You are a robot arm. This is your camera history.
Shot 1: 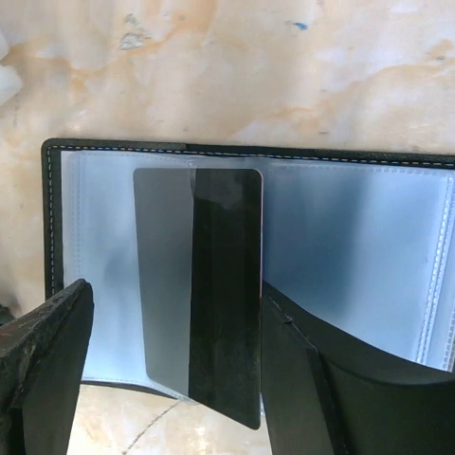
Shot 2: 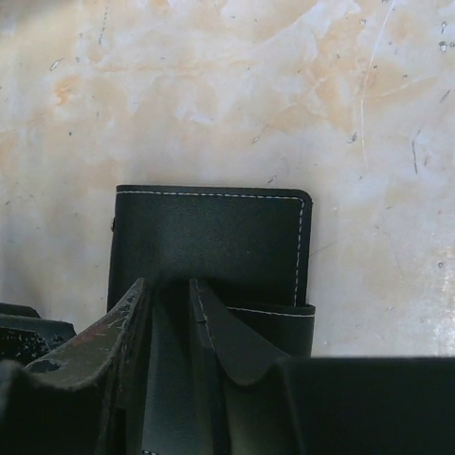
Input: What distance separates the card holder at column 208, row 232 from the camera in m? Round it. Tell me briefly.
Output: Close to 0.16 m.
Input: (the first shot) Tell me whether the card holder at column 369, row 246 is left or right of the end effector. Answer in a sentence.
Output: I'd say right.
